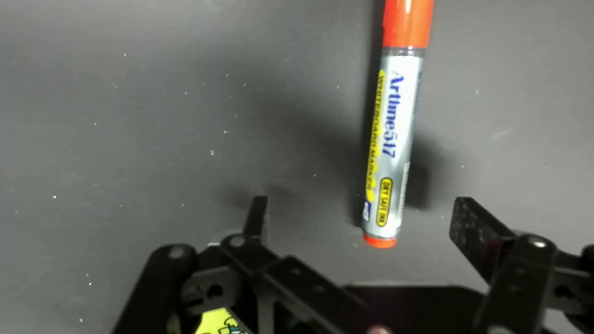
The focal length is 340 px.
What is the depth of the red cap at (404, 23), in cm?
13.0
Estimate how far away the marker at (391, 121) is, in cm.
13.9
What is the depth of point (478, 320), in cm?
7.3
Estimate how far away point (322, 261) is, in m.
0.195
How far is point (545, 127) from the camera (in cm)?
17.0
